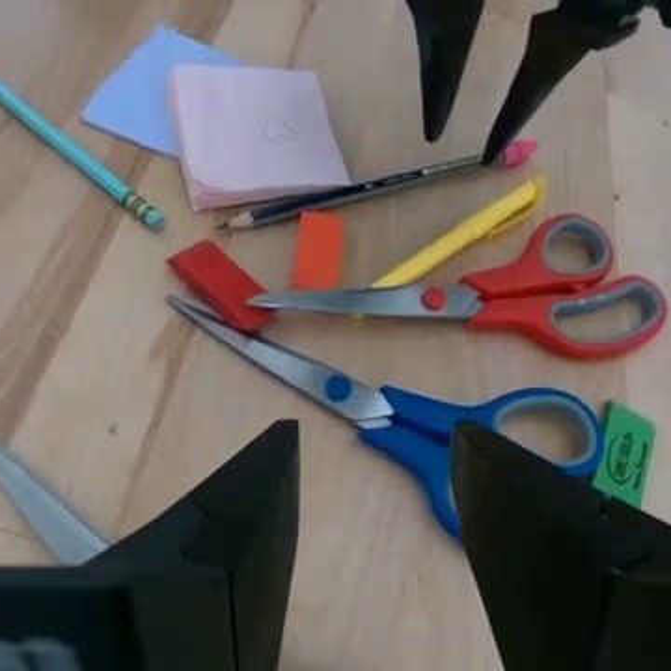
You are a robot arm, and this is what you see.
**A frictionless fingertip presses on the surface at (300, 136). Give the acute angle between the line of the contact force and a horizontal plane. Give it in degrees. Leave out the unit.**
83

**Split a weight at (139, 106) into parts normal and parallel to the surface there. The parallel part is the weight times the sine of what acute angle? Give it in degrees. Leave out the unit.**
2

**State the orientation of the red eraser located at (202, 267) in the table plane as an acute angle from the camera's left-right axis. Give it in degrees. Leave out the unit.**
43

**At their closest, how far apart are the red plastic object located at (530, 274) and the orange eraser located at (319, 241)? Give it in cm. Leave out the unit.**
5.2

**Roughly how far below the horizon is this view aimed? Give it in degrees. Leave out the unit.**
58

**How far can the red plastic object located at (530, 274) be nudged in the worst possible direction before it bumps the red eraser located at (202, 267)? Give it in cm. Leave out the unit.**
8.6

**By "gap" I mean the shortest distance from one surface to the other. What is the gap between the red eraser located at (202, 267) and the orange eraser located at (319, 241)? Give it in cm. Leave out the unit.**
1.3

